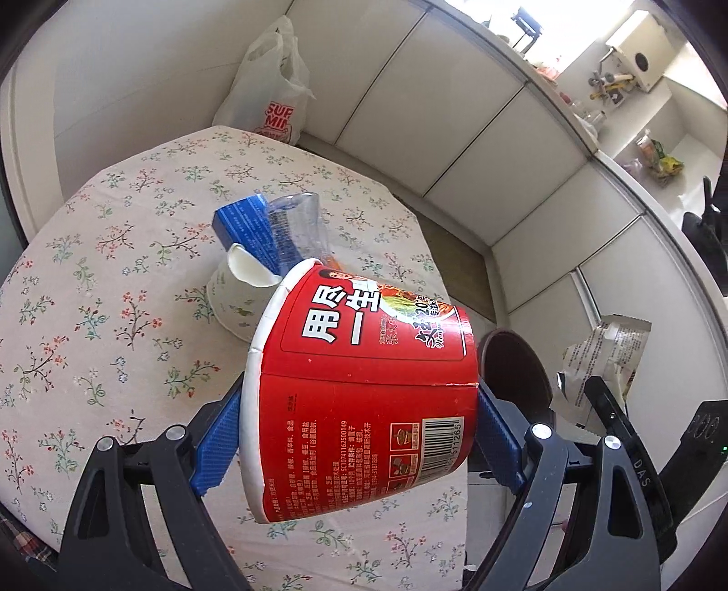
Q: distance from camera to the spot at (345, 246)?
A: around 39.9 cm
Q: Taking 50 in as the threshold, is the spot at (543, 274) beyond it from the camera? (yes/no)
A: no
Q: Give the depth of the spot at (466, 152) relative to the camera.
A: around 86.7 cm
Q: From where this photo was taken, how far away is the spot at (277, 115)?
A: around 68.2 cm
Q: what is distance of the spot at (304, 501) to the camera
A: around 8.1 cm
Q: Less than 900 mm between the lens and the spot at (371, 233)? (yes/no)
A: yes
